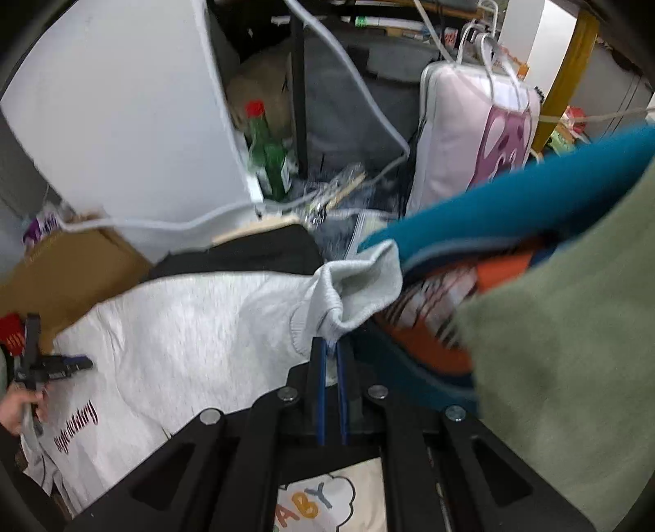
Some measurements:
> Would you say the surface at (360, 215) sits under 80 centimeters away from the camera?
Yes.
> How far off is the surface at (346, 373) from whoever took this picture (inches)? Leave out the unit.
3.7
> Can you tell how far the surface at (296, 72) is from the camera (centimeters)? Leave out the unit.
31.0
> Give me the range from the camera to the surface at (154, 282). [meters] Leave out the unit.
0.300
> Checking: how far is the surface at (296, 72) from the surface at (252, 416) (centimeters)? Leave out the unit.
45.0
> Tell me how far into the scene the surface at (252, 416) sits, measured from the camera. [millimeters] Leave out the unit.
67
